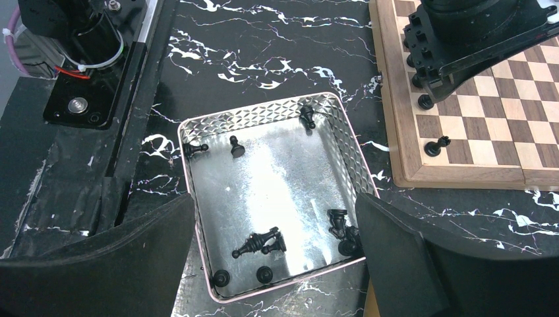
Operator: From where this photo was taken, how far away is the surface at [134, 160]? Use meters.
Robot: 0.316
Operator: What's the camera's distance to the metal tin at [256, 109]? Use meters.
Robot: 0.302
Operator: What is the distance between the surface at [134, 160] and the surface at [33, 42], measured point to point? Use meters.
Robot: 0.202
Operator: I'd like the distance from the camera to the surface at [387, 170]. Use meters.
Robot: 0.337
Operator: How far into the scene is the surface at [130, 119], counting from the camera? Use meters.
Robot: 0.340
